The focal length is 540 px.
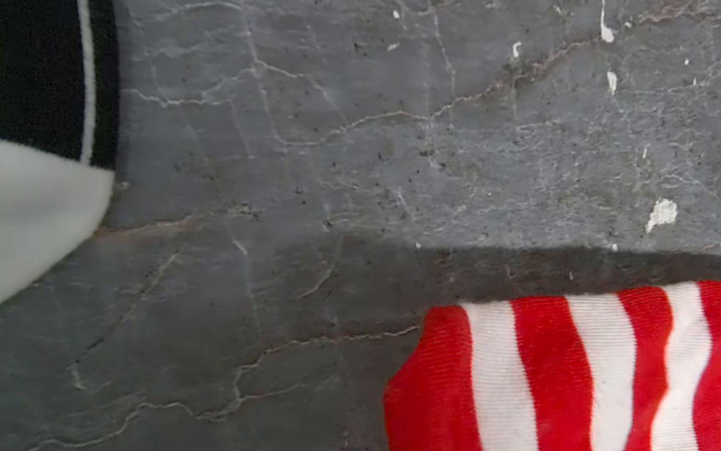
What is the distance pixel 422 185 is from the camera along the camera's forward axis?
5.50 inches

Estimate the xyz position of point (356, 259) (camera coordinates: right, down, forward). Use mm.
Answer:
(0, 8, 136)

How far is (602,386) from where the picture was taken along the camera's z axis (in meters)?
0.12

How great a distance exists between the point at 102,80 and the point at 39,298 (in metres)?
0.05

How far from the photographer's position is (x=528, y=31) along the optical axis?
0.15 m

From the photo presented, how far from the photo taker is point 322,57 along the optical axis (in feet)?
0.45

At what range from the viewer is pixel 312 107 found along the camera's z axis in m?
0.14

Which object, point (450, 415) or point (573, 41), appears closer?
point (450, 415)

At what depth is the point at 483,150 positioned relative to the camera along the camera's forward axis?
0.14 metres

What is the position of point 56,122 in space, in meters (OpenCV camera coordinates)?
(-0.059, -0.018, 0.119)

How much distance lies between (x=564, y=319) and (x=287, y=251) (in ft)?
0.23

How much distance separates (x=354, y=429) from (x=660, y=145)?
0.12 meters

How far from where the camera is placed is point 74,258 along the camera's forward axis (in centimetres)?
12.8

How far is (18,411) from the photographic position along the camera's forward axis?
12.4 centimetres

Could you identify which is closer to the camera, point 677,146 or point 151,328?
point 151,328

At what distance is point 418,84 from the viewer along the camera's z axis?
0.464 feet

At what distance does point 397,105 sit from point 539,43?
4.4 centimetres

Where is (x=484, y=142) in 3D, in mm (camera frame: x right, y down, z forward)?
(34, -20, 143)

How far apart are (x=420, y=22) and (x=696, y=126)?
8.7 cm

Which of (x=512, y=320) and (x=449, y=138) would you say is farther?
(x=449, y=138)
